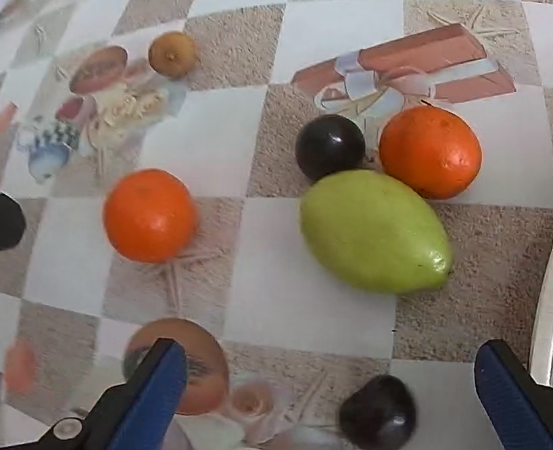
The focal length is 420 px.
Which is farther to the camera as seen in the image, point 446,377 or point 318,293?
point 318,293

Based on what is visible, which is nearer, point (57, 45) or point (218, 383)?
point (218, 383)

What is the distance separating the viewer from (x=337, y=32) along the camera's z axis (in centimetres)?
19.8

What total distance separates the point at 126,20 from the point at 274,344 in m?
0.247

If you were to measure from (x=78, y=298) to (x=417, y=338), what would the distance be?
6.26 inches

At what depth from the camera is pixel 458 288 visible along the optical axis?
5.51 inches

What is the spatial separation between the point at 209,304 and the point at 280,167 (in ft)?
0.216

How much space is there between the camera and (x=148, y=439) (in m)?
0.082

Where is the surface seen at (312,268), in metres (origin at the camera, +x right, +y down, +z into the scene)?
(0.014, 0.017, 0.160)

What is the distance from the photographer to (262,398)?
14.8cm

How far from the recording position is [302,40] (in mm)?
203

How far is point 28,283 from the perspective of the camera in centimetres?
20.6

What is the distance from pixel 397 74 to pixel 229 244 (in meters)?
0.109

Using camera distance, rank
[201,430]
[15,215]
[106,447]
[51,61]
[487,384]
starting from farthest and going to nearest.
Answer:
[51,61] → [201,430] → [15,215] → [487,384] → [106,447]

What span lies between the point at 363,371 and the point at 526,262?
0.074m

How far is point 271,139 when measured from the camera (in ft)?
0.611

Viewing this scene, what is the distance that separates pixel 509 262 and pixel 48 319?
0.719 feet

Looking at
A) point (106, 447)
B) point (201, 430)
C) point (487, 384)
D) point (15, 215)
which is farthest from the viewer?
point (201, 430)

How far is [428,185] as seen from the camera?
133mm

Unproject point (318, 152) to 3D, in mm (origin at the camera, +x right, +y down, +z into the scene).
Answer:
(15, -27, 153)

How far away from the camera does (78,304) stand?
0.189 m

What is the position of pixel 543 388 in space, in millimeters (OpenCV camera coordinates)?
(59, 37, 74)
